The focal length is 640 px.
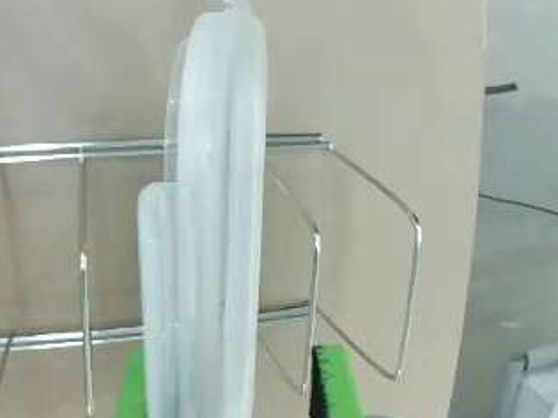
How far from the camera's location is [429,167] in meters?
0.323

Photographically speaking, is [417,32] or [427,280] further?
[427,280]

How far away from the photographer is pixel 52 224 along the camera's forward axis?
0.896ft

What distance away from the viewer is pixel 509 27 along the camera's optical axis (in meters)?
1.319

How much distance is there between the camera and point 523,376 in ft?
5.244

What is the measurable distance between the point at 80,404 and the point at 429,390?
199 millimetres

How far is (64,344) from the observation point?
28.9cm

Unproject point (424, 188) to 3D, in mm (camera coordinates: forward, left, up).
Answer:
(326, -75, 10)

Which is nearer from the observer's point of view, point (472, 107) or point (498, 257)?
point (472, 107)

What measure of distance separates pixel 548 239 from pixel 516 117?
332 mm

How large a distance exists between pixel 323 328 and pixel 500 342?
1.360m

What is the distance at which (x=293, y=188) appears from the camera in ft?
0.994

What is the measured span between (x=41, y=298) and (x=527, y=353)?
61.36 inches

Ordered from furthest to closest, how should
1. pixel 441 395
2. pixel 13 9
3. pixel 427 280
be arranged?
pixel 441 395
pixel 427 280
pixel 13 9

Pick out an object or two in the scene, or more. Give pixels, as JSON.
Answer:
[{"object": "wire rack", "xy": [38, 280]}]

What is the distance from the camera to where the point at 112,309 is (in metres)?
0.293

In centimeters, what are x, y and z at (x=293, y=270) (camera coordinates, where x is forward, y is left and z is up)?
(31.5, -0.7, -3.0)

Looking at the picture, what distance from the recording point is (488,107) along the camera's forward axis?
1349 mm
